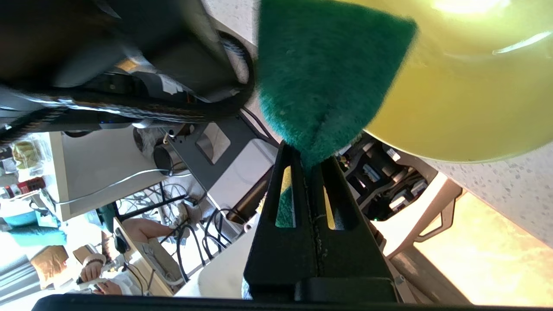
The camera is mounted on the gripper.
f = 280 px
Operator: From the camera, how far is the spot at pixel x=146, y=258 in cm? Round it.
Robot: 163
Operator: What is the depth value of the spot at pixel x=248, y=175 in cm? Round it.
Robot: 44
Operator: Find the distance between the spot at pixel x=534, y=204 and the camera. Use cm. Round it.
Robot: 25
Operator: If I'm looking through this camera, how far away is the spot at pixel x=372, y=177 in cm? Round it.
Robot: 101
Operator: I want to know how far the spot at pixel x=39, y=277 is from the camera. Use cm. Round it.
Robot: 367
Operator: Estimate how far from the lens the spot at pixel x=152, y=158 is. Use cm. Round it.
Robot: 180
